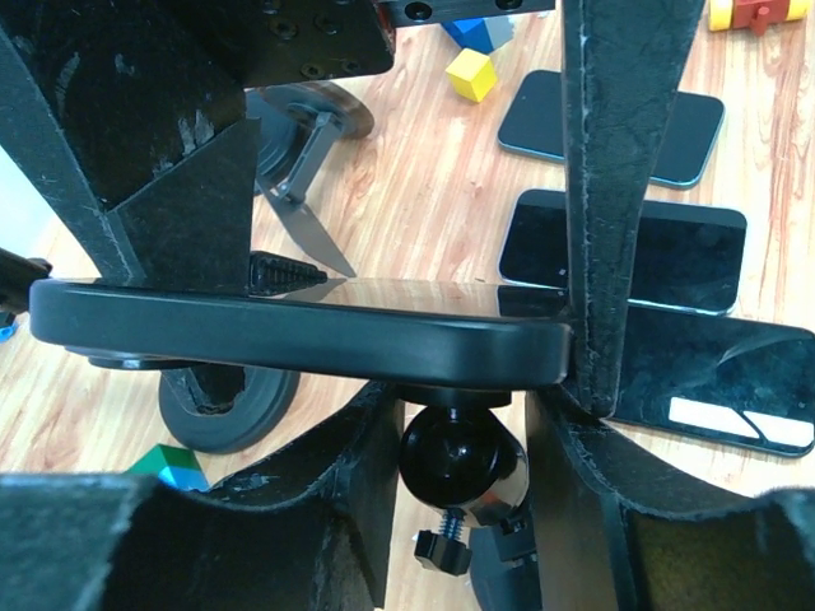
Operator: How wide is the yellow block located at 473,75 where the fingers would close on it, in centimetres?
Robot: Best guess: 3.4 centimetres.
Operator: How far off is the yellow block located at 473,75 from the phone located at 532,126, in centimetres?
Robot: The distance is about 6.3 centimetres.
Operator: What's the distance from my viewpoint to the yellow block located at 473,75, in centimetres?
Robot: Roughly 41.3 centimetres from the viewpoint.
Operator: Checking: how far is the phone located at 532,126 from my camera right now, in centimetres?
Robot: Roughly 39.9 centimetres from the viewpoint.
